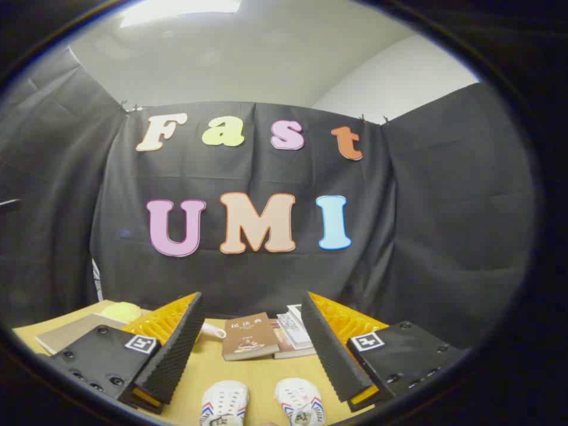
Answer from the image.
- Say the depth of the brown book seen at (x=249, y=335). A rough figure will do.
- Looks like 48 centimeters.
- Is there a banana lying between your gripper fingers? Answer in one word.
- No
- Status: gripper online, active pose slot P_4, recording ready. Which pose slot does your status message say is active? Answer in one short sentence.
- The active pose slot is P_4.
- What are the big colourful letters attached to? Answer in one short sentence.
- The letters are on a black cloth backdrop.
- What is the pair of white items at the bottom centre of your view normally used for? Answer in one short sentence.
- They are shoes, normally worn on the feet for walking.
- Is the spot at (x=184, y=232) less than 40 centimeters from the camera?
- No
